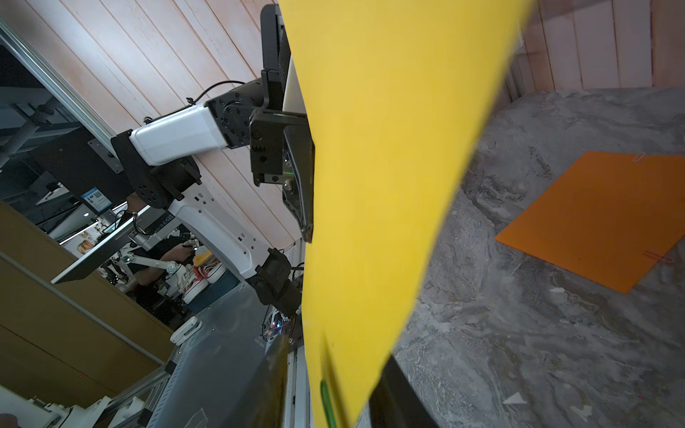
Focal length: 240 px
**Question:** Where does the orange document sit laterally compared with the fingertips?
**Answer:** right 36.1cm

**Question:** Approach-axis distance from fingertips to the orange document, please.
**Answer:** 21.6cm

